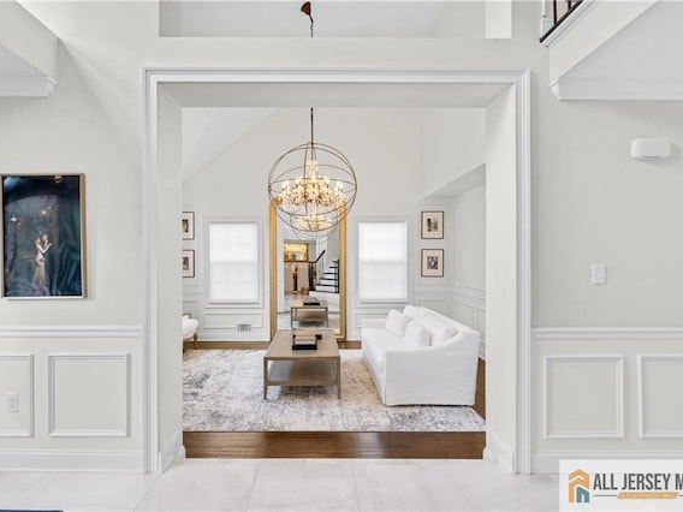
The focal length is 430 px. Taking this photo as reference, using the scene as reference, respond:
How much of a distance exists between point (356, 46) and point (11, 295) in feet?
8.34

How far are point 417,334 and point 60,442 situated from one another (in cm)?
296

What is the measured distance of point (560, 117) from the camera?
2628mm

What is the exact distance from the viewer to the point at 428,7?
4621 mm

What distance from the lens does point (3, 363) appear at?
253 cm

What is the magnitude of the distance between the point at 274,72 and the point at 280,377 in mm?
2834

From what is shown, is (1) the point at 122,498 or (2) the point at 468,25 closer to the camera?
(1) the point at 122,498

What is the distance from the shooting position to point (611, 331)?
8.64 ft

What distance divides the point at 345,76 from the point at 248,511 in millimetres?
2470

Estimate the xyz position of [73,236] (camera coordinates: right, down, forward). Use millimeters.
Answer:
(-1600, -119, 2531)

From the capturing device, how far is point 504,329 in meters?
2.73

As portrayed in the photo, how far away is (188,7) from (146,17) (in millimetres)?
1597

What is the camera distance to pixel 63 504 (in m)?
2.24

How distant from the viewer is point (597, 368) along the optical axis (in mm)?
2637

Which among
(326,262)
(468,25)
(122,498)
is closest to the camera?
(122,498)

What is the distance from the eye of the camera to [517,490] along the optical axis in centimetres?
245

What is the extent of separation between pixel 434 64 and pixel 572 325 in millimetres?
1764

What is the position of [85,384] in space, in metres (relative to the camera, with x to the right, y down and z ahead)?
(-1.54, 0.77, 2.55)

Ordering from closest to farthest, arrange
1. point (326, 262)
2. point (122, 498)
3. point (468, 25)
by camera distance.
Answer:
point (122, 498) < point (468, 25) < point (326, 262)

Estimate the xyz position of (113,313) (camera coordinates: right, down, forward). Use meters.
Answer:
(-1.37, 0.34, 2.56)

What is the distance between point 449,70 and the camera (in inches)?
101

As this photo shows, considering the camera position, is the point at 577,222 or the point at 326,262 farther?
the point at 326,262

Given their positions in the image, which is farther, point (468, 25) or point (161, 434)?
point (468, 25)
